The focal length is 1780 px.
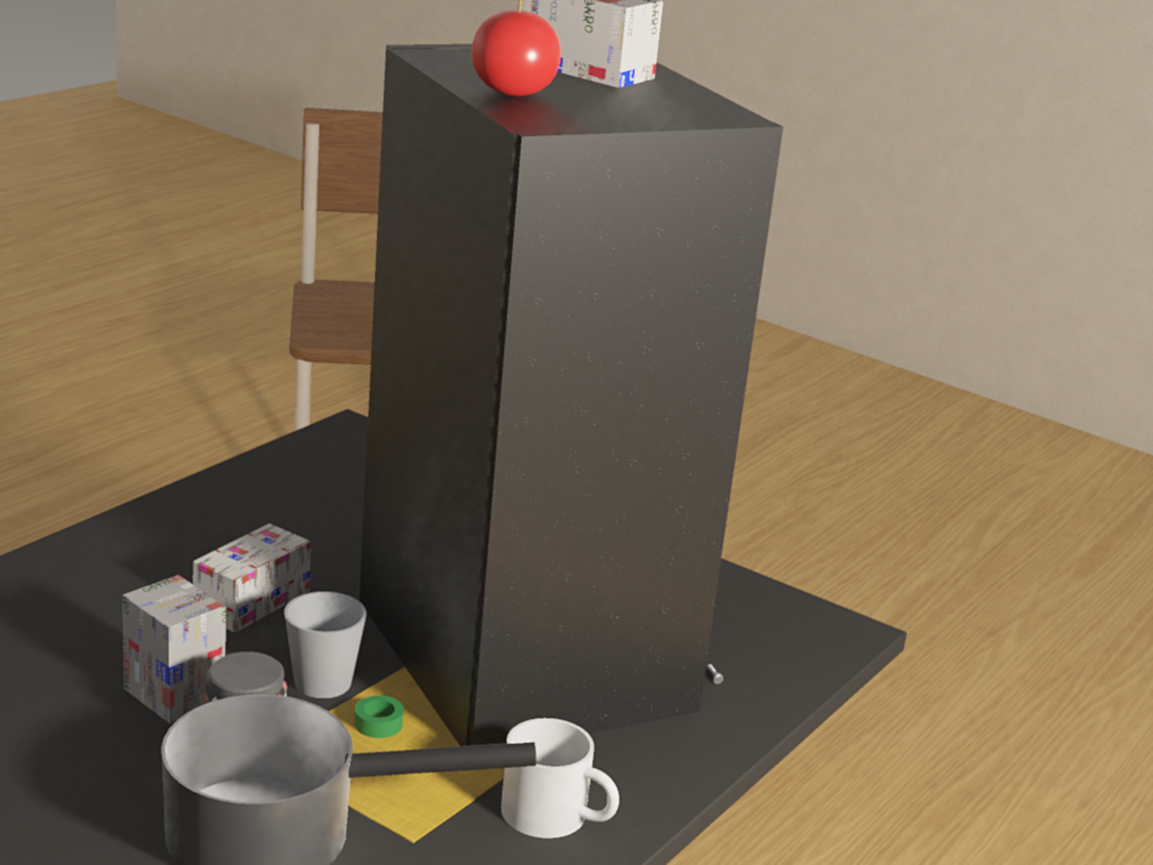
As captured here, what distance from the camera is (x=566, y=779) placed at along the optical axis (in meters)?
1.655

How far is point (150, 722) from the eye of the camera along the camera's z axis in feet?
5.866

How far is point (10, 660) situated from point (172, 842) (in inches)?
14.97

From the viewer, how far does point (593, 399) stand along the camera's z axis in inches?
65.51

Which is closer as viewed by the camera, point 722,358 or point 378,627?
point 722,358

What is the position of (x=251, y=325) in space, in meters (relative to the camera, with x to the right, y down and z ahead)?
(-0.900, -0.296, 4.920)

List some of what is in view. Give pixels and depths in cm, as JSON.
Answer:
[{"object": "mug", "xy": [553, 789], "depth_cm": 165.6}, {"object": "pot", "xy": [277, 767], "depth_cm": 171.1}]

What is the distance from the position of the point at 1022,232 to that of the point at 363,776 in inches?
138.70

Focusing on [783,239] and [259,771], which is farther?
[783,239]

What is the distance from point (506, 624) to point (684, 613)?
0.204m

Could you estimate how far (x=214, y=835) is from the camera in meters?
1.549

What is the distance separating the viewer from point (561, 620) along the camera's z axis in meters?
1.759

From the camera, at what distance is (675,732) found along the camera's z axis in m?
1.858

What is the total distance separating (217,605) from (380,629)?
0.802ft

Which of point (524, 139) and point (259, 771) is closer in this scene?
point (524, 139)

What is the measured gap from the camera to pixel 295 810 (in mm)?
1548

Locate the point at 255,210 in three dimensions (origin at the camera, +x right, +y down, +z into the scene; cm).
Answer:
(-105.4, -73.0, 583.1)

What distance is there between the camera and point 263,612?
198.7 cm
